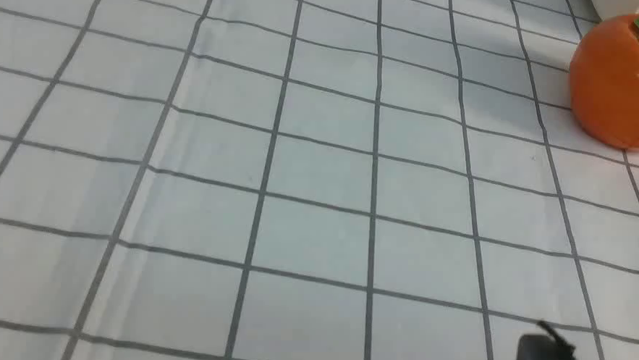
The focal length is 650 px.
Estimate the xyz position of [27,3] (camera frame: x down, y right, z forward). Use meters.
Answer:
(-0.083, -0.137, 0.326)

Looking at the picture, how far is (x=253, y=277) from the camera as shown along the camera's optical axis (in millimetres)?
239

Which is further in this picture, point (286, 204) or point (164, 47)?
point (164, 47)

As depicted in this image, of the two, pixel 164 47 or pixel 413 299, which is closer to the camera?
pixel 413 299

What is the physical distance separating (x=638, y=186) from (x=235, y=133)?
0.725 feet

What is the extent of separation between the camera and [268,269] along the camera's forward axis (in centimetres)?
24.3

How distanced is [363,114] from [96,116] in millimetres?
126

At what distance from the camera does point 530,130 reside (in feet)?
1.187

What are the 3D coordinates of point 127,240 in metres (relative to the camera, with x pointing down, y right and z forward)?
(0.022, -0.068, 0.237)

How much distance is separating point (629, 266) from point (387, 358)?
143 millimetres

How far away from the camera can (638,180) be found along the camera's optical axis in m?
0.354

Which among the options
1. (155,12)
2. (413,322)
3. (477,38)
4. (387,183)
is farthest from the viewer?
(477,38)

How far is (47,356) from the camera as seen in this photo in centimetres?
19.9

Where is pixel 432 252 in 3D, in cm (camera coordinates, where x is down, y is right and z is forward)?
(3.1, 4.8, 27.2)

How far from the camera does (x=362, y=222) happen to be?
274 mm

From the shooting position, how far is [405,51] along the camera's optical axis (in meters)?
0.388

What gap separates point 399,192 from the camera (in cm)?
29.4

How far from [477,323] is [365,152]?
9.9cm

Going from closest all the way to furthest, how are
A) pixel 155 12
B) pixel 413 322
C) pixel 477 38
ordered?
pixel 413 322
pixel 155 12
pixel 477 38

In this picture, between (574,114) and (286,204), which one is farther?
(574,114)

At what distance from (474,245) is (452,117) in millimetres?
93

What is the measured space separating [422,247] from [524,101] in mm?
154

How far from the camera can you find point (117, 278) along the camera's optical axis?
224mm
